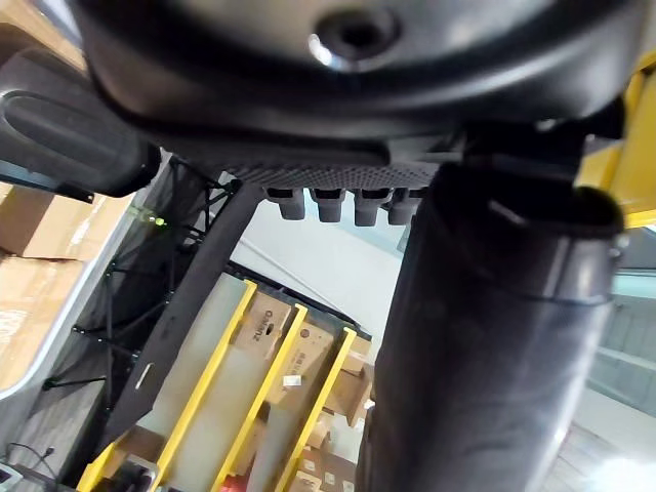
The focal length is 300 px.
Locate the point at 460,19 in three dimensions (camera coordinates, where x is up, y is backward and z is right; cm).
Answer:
(3.1, -3.9, 1.5)

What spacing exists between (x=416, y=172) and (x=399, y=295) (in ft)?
0.089

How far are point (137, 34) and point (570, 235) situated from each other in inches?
2.61

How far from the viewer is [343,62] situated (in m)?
0.045

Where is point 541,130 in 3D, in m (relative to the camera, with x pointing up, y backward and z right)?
(0.021, -0.049, 0.032)

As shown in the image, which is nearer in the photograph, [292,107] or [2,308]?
[292,107]

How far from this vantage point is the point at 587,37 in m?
0.039

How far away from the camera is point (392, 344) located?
0.069 metres

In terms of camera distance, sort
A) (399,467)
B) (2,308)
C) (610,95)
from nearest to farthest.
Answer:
(610,95), (399,467), (2,308)

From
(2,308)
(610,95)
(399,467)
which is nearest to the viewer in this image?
(610,95)

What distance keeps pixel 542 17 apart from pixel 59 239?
2.231 feet

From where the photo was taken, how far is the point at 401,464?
6.6cm

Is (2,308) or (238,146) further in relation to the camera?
(2,308)

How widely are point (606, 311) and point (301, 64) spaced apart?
0.060m

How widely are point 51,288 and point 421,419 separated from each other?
0.727 m

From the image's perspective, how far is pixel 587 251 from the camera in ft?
0.143

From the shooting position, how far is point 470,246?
50 millimetres

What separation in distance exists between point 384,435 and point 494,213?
54 millimetres

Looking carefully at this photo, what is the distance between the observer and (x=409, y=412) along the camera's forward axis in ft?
0.205

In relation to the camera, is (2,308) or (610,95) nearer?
(610,95)

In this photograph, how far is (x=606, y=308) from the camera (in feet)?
0.155

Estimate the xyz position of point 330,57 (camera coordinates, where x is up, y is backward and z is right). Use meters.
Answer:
(0.030, -0.044, -0.002)

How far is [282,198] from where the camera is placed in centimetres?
13.3
